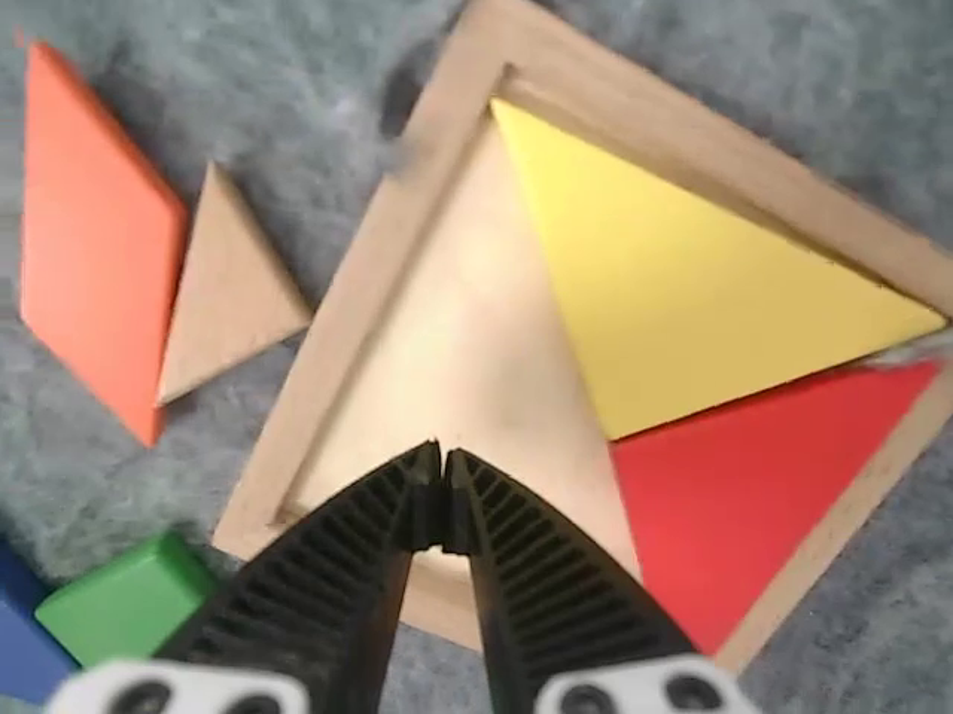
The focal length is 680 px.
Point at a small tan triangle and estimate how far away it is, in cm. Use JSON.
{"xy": [224, 292], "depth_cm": 13.1}
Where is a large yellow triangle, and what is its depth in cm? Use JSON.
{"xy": [672, 292], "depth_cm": 13.2}
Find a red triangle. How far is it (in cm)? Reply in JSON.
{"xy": [745, 497], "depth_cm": 14.7}
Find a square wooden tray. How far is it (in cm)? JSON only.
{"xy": [365, 292], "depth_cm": 13.5}
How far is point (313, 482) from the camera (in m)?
0.152
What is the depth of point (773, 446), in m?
0.143
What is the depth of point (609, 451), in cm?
14.6
